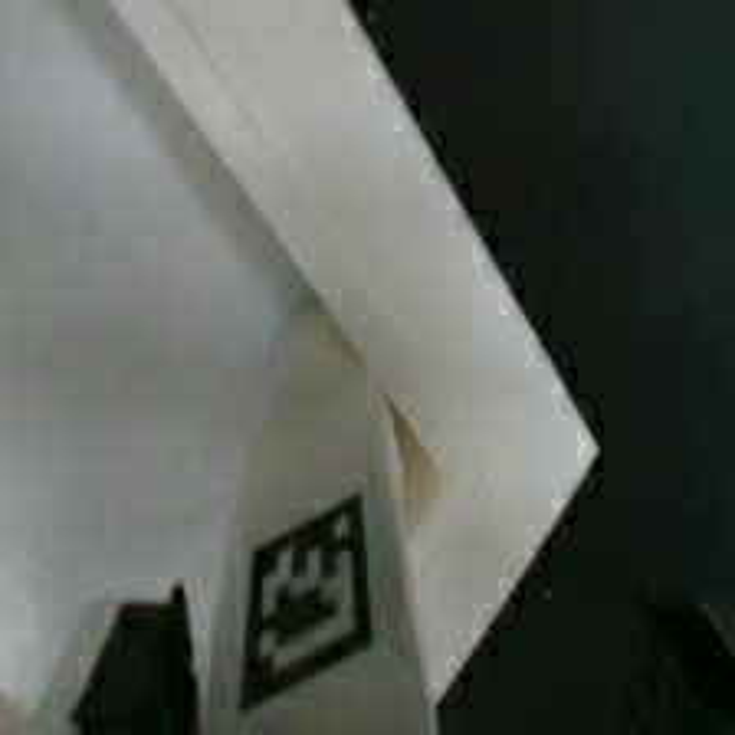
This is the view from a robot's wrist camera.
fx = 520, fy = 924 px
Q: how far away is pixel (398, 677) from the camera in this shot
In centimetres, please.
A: 6.9 cm
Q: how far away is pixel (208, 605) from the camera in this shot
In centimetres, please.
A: 15.4 cm
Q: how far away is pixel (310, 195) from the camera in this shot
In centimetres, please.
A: 10.1 cm
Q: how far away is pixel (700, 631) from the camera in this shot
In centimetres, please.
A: 7.6 cm
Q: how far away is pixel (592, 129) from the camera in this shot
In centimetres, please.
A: 13.4 cm
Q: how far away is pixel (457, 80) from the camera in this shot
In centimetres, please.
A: 12.7 cm
